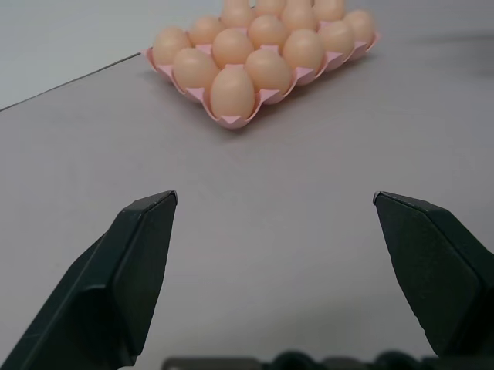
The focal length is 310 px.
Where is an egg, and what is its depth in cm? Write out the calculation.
Position in the image: (232, 94)
Edge pixels: (210, 92), (254, 92)
Apparent span = 254 − 210 = 44 px
Actual span ≈ 3.7 cm
Distance from the camera = focal length × actual span ÷ apparent span = 310 × 3.7 ÷ 44 = 26.1 cm
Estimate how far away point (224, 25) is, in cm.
32.5
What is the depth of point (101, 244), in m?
0.07
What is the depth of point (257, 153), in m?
0.26
